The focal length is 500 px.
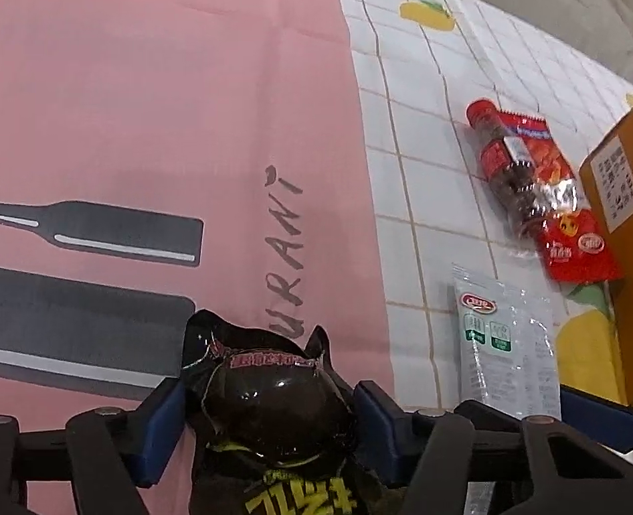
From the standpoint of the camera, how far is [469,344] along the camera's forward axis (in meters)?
0.21

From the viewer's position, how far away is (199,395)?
0.446ft

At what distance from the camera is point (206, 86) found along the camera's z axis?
25.1cm

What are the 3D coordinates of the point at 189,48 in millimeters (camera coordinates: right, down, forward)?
(-71, -121, 265)

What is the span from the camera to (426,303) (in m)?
0.22

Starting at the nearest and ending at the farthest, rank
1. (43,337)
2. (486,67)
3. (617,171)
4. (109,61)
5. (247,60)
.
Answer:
1. (43,337)
2. (109,61)
3. (247,60)
4. (617,171)
5. (486,67)

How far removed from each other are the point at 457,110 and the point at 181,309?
23.8cm

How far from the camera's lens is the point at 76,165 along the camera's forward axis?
0.652 ft

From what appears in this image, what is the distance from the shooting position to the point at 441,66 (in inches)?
13.72

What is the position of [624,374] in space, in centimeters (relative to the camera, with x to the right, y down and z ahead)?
(18.4, 6.6, 25.0)

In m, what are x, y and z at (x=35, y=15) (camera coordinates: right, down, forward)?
(-0.167, -0.149, 0.243)

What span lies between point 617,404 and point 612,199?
0.586 ft

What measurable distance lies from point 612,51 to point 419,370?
26.06 inches

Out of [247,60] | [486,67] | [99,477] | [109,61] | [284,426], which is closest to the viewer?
[99,477]

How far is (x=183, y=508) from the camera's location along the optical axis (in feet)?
0.46

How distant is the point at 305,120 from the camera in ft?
0.86

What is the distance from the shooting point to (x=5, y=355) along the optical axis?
5.75 inches

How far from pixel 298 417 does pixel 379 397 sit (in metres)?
0.02

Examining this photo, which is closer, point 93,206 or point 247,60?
point 93,206

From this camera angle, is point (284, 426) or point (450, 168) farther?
point (450, 168)

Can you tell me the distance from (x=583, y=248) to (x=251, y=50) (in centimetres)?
23.3

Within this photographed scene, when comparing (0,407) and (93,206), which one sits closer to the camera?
(0,407)

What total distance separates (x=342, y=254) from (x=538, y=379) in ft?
0.35
